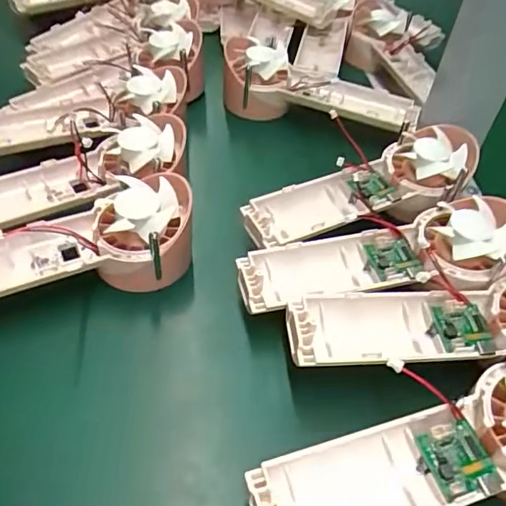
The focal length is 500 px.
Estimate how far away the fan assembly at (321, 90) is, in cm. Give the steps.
Edge pixels: (224, 89), (420, 109)
Physical size: about 17.6 cm
Apparent size = sqrt((420 - 224)^2 + (109 - 89)^2) = 197 px
Distance from the camera = focal length * physical size / apparent size = 500 * 17.6 / 197 = 44.7 cm
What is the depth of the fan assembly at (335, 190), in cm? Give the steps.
Edge pixels: (252, 242), (479, 148)
Physical size: about 17.0 cm
Apparent size = sqrt((479 - 252)^2 + (242 - 148)^2) = 246 px
Distance from the camera = focal length * physical size / apparent size = 500 * 17.0 / 246 = 34.6 cm
